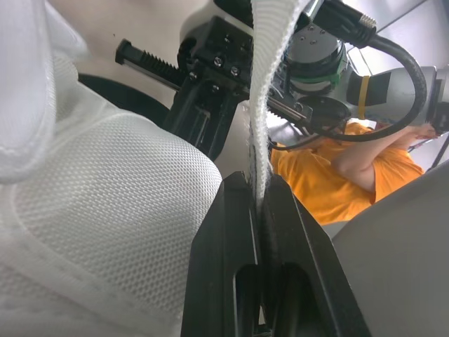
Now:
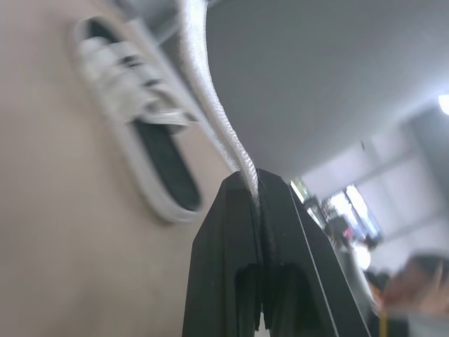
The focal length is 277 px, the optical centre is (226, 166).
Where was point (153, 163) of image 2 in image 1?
out of view
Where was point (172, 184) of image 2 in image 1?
out of view
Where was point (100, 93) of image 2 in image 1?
out of view
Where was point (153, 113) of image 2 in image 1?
out of view
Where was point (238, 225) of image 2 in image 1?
on the gripper
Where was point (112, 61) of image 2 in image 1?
out of view
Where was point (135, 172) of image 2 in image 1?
out of view
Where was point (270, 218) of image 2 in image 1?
on the gripper
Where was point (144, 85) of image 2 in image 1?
out of view
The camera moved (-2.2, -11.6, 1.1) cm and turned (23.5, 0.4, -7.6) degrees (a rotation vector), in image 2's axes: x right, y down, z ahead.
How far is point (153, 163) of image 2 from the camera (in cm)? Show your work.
Match in image 1: out of view, so can't triangulate
Estimated depth: about 25.7 cm
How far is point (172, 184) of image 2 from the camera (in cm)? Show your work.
Match in image 1: out of view, so can't triangulate
Estimated depth: about 26.3 cm
